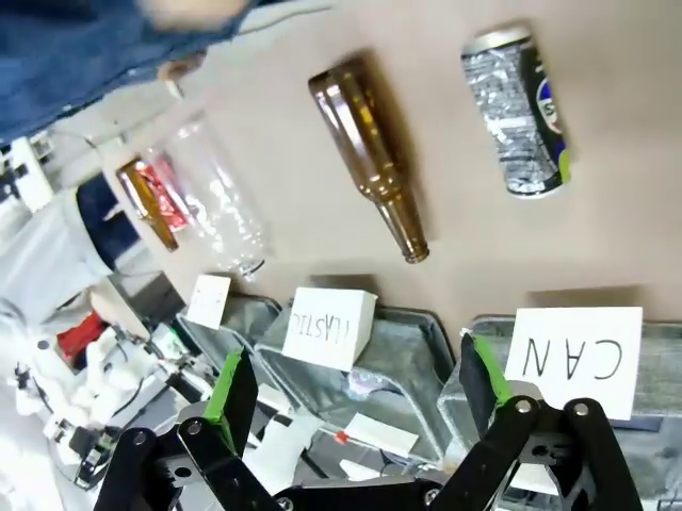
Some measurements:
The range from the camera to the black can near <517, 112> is 21.9 centimetres.
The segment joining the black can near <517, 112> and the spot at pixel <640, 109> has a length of 9.8 centimetres.
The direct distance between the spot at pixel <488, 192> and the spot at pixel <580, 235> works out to 8.9 centimetres.
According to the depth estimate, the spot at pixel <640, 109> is 19.7 centimetres from the camera.
